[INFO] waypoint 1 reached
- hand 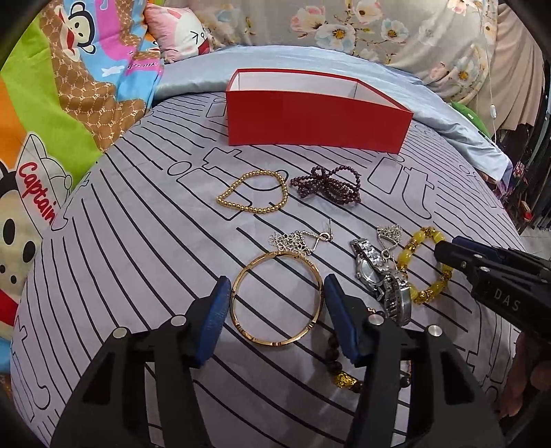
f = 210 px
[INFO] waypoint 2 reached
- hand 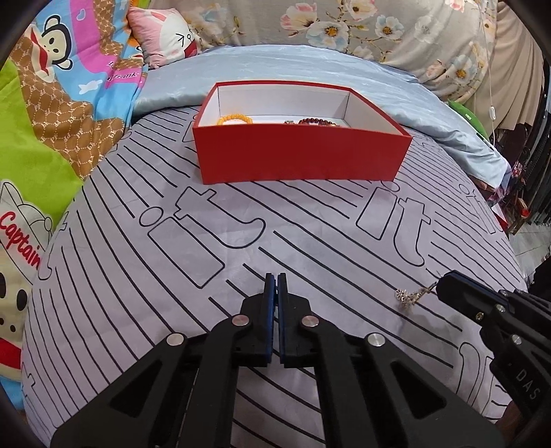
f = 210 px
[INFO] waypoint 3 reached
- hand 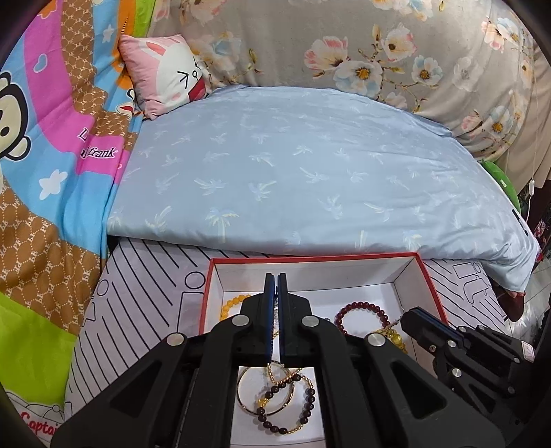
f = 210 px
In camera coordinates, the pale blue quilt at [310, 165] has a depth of thirty-seven centimetres.
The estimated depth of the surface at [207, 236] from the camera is twenty-five centimetres.
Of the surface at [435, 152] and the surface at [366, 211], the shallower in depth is the surface at [366, 211].
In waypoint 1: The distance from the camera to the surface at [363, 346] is six centimetres.
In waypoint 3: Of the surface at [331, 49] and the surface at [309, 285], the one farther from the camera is the surface at [331, 49].
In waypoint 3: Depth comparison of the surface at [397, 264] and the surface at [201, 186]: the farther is the surface at [201, 186].
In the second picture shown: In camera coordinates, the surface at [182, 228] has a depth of seventeen centimetres.
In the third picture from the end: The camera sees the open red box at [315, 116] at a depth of twenty-one centimetres.
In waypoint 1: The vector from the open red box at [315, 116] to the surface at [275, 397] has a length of twenty-five centimetres.
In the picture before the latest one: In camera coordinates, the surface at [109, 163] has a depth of twenty-three centimetres.
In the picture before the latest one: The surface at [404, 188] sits twenty-three centimetres from the camera.
